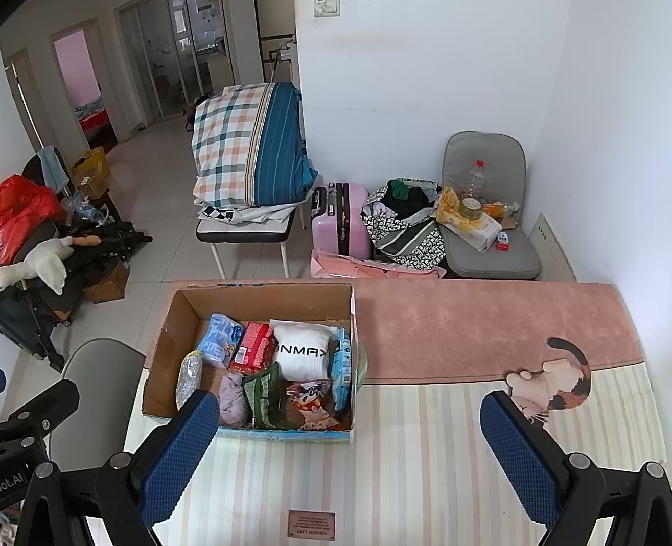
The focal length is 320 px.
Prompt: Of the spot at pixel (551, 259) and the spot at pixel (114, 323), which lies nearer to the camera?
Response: the spot at pixel (551, 259)

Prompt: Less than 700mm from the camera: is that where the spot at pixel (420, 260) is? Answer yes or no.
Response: no

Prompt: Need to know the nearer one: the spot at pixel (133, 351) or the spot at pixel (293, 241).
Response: the spot at pixel (133, 351)

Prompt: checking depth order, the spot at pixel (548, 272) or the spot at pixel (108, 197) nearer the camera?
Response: the spot at pixel (548, 272)

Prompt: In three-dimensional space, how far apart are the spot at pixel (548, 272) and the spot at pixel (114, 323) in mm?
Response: 2135mm

